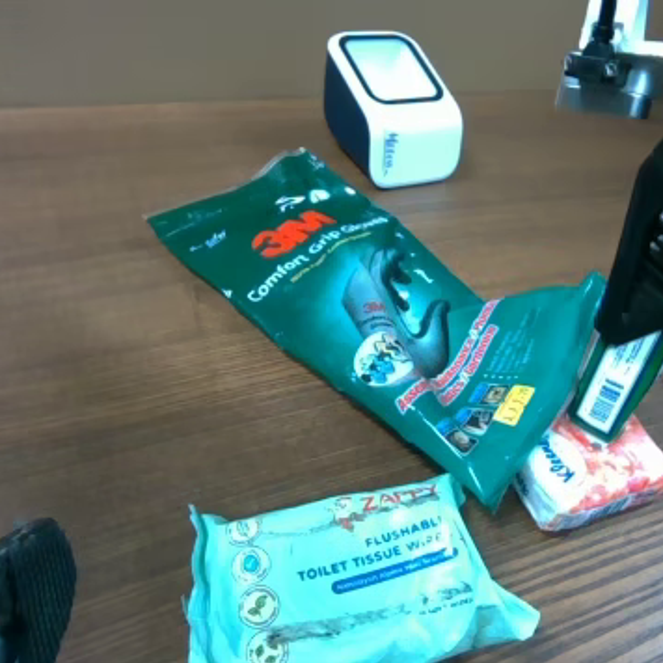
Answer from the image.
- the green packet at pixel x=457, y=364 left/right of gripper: Right.
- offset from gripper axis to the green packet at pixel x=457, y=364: Right by 3.8 centimeters; down by 8.5 centimeters.
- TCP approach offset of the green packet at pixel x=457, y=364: 21.6 centimeters.
